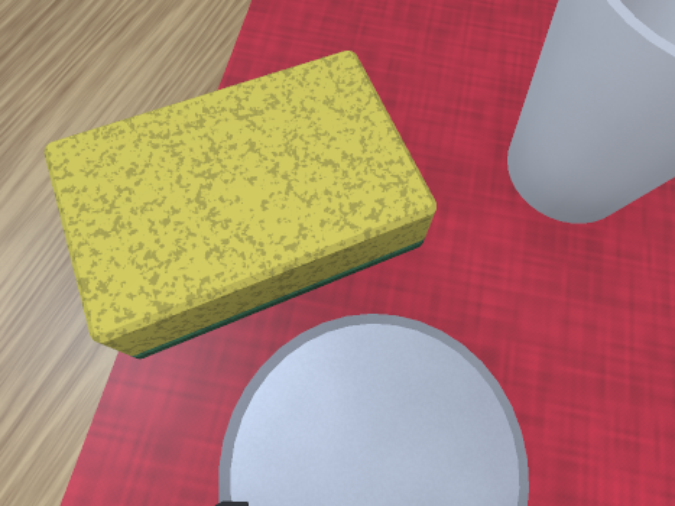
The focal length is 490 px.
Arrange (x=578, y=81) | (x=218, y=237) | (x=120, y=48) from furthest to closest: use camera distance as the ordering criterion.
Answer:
(x=120, y=48), (x=218, y=237), (x=578, y=81)

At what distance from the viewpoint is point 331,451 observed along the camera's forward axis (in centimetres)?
13.3

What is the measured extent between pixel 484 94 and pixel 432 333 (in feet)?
0.409

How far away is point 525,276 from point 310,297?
0.083 metres

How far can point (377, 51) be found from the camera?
0.744 ft

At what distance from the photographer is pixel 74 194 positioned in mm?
165

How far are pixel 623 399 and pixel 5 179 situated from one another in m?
0.249

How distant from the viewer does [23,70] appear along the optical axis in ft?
0.738

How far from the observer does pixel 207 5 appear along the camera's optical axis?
238 millimetres

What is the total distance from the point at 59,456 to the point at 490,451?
13.7 cm

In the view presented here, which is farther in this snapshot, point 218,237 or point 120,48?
point 120,48

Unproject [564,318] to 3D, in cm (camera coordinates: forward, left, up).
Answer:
(18.1, -8.5, -2.5)

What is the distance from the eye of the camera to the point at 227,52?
0.228 m

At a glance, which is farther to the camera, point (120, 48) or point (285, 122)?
point (120, 48)

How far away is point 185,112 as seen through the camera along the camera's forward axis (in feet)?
0.577

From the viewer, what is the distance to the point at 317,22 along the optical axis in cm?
23.3

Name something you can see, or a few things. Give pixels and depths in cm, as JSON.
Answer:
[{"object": "can", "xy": [375, 427], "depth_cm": 13.5}, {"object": "cup", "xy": [655, 94], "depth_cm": 11.5}, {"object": "sponge", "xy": [234, 203], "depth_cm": 16.3}]

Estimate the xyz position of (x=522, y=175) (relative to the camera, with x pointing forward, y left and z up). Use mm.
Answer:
(189, -72, 30)
